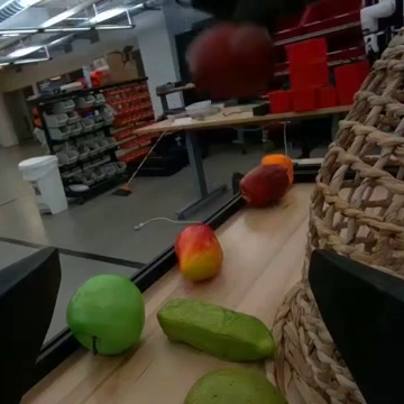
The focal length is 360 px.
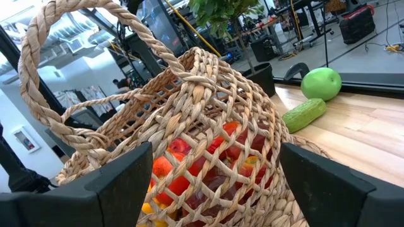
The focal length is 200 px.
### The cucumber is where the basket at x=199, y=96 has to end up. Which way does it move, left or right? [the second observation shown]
Right.

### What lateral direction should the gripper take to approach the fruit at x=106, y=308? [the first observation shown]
Left.

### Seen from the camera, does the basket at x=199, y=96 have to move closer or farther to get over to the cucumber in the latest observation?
Farther.

